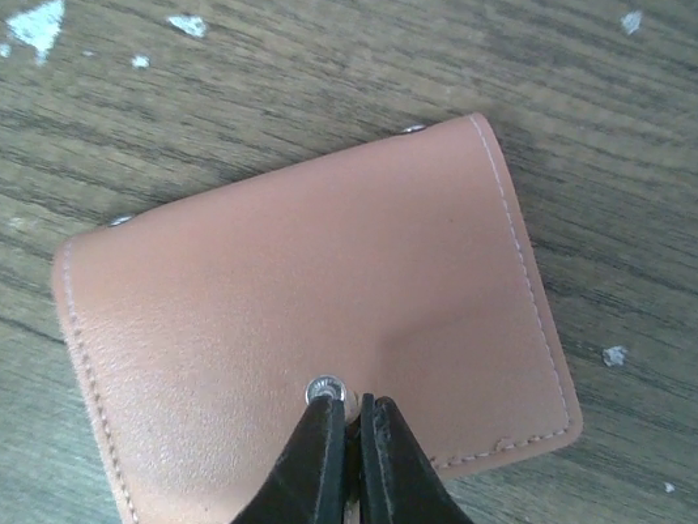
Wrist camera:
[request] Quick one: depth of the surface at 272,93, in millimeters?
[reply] Seen from the camera, the surface at 272,93 lies at a depth of 133mm.
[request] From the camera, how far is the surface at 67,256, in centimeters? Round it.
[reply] The surface at 67,256 sits 12cm from the camera.
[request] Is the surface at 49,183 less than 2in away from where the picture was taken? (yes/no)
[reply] No.
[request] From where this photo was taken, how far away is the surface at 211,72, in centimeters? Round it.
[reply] Relative to the camera, the surface at 211,72 sits at a depth of 13cm.
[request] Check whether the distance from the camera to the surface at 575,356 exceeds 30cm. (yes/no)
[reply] No.
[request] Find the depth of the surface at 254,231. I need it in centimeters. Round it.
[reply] The camera is separated from the surface at 254,231 by 12cm.
